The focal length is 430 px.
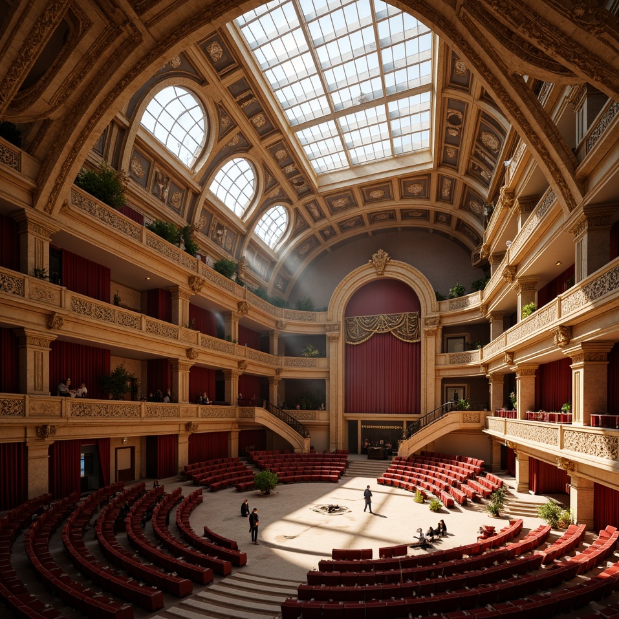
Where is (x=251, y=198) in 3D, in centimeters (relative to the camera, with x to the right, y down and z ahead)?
(-351, -677, 2667)

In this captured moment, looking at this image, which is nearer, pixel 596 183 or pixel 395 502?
pixel 596 183

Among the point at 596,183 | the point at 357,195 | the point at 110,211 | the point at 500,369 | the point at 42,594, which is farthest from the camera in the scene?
the point at 357,195

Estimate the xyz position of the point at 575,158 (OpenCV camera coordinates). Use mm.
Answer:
(6968, -3952, 11284)

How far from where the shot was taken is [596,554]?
9.51m

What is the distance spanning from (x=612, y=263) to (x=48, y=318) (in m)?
15.7

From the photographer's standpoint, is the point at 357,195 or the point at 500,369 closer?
the point at 500,369

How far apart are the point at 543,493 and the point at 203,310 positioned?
18.3m

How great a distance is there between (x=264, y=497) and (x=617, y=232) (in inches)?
607

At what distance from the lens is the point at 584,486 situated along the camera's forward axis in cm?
1222

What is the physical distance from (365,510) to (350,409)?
13.7 meters

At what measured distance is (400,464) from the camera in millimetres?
22814

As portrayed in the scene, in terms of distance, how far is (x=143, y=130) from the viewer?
61.3 ft

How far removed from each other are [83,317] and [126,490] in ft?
21.5

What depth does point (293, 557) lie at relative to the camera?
11.1m

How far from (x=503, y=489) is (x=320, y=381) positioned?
15.8m

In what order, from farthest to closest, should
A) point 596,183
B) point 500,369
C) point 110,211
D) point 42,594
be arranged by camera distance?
point 500,369 → point 110,211 → point 596,183 → point 42,594

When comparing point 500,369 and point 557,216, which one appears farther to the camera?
point 500,369

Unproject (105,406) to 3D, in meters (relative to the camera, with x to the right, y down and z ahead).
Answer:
(-7.39, 3.51, 15.74)

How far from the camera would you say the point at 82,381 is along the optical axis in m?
16.5

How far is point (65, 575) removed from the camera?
8192mm

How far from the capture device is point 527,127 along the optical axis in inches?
466

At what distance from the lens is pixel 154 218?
67.4ft
